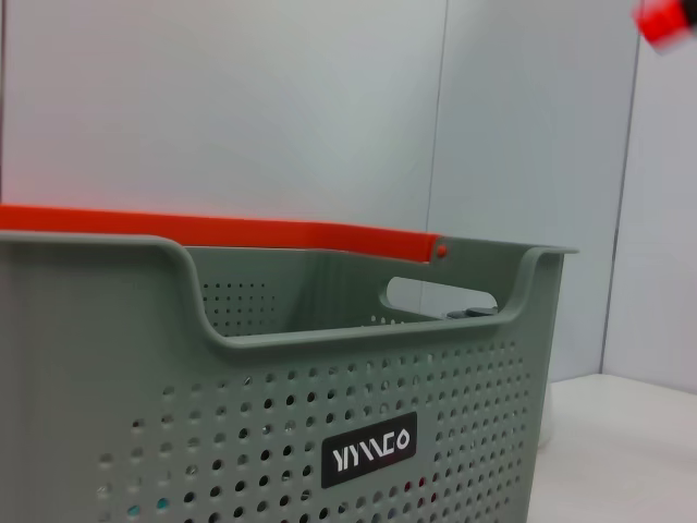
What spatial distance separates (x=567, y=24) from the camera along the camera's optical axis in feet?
2.558

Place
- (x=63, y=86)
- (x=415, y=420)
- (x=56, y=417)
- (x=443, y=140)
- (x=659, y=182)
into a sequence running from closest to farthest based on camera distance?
(x=56, y=417)
(x=415, y=420)
(x=63, y=86)
(x=443, y=140)
(x=659, y=182)

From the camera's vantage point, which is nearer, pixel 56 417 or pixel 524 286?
pixel 56 417

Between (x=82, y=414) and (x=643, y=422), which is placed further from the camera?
(x=643, y=422)

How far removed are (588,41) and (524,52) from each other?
12.5 cm

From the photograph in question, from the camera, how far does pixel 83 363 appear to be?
0.697 feet

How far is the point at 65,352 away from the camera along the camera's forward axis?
0.685 feet

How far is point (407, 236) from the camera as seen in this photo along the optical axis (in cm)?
52.8

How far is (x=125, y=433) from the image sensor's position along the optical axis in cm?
22.4

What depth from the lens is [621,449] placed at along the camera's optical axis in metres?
0.635

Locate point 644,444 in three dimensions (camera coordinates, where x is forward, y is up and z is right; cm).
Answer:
(65.4, -17.4, 29.5)

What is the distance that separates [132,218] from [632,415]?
578 mm

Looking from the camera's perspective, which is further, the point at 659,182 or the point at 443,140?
the point at 659,182

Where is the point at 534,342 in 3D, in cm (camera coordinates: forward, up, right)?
(37.9, -4.4, 11.0)

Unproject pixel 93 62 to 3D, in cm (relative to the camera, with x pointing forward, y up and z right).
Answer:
(45.8, 13.9, -17.0)

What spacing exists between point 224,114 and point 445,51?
258 millimetres

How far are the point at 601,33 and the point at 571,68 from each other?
76mm

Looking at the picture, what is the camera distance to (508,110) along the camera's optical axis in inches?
28.94

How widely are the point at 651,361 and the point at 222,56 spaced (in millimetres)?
693

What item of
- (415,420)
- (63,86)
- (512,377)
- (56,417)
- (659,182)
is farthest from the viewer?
(659,182)

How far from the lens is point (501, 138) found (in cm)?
73.5

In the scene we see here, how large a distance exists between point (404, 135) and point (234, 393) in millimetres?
448

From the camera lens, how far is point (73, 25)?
44.7 centimetres
